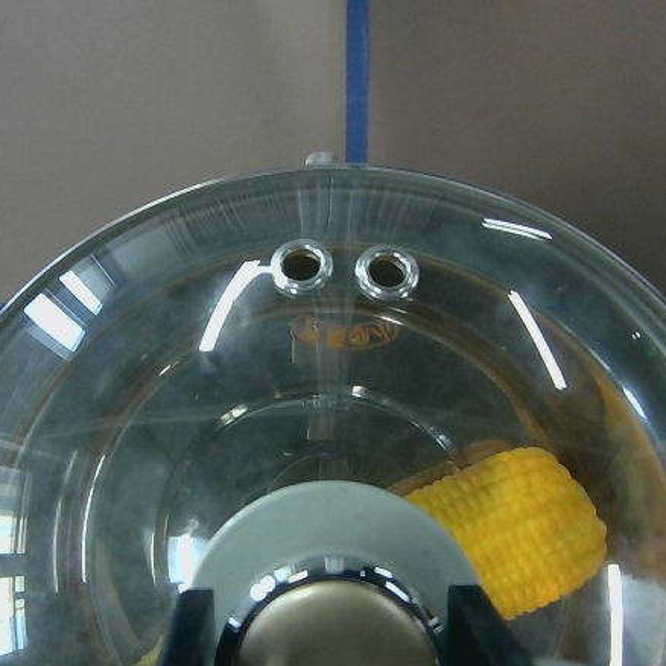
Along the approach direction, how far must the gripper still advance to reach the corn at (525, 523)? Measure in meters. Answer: 0.066m
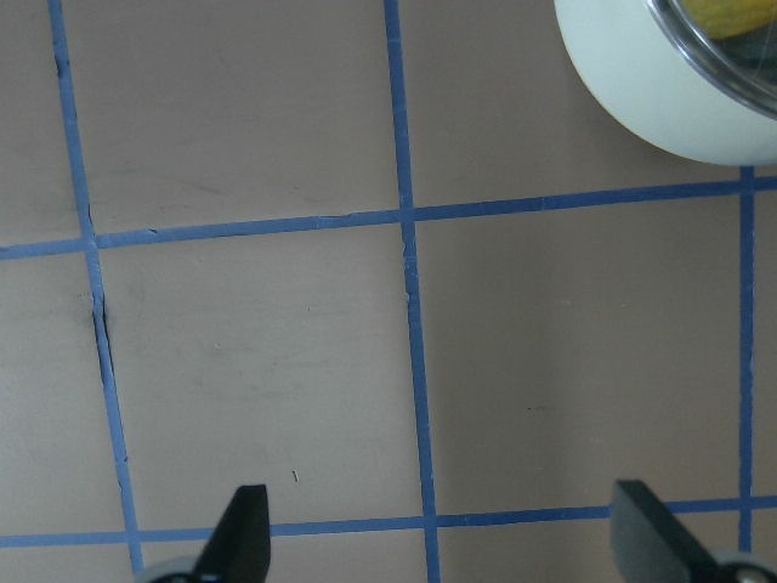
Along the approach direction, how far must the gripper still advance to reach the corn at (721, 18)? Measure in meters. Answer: 0.176m
